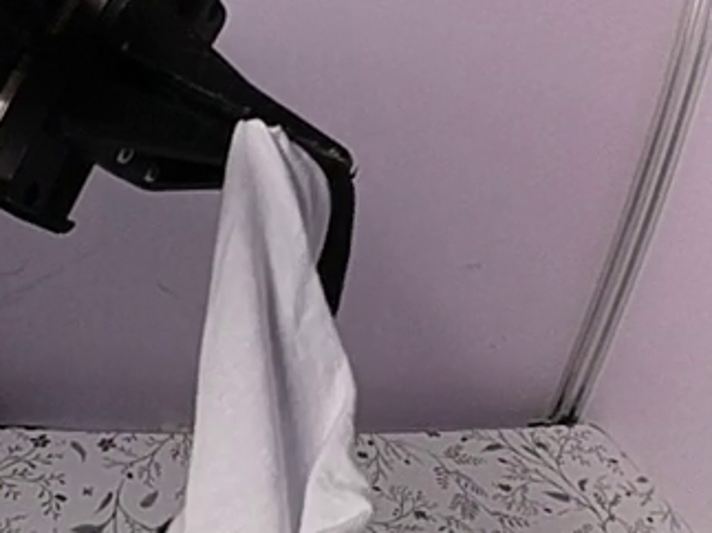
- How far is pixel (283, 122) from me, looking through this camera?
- Maybe 19.7cm.
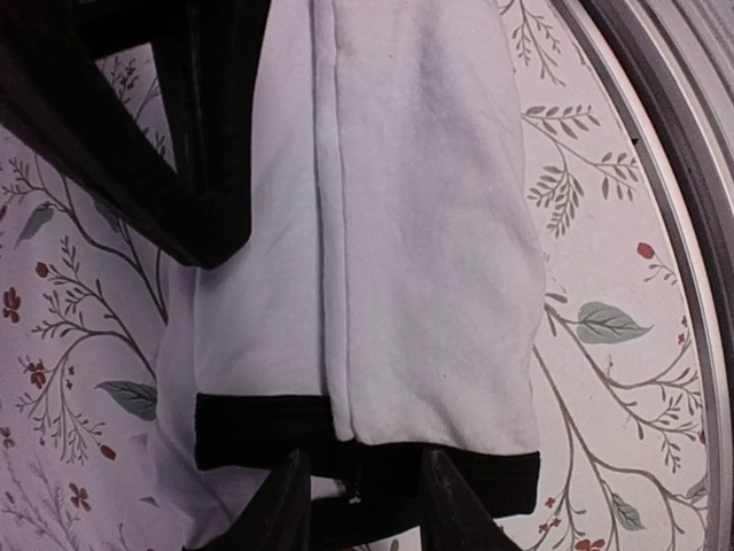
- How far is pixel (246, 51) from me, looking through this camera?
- Maybe 7.0cm.
